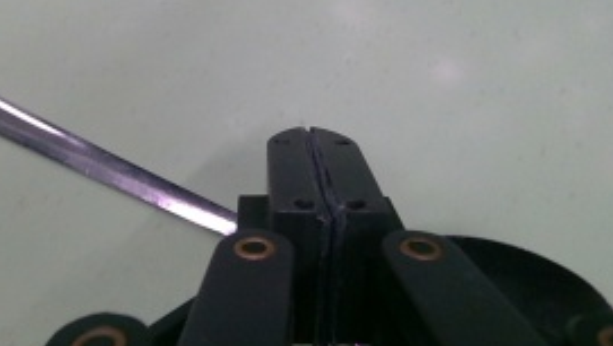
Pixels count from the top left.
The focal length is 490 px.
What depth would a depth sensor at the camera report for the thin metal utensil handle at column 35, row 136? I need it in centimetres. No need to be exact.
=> The image puts the thin metal utensil handle at column 35, row 136 at a depth of 11 centimeters.
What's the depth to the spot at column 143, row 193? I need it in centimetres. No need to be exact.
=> Along the camera's viewing axis, the spot at column 143, row 193 is 11 centimeters out.
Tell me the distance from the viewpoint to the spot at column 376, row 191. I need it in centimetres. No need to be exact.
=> The spot at column 376, row 191 sits 8 centimeters from the camera.
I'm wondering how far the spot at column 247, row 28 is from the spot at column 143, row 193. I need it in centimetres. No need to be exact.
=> As the crow flies, the spot at column 143, row 193 to the spot at column 247, row 28 is 5 centimeters.
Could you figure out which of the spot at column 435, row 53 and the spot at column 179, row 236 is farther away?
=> Looking at the spot at column 435, row 53 and the spot at column 179, row 236, the one further back is the spot at column 435, row 53.
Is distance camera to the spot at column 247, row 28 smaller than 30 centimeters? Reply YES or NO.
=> YES
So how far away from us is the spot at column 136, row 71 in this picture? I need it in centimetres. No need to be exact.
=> Along the camera's viewing axis, the spot at column 136, row 71 is 12 centimeters out.
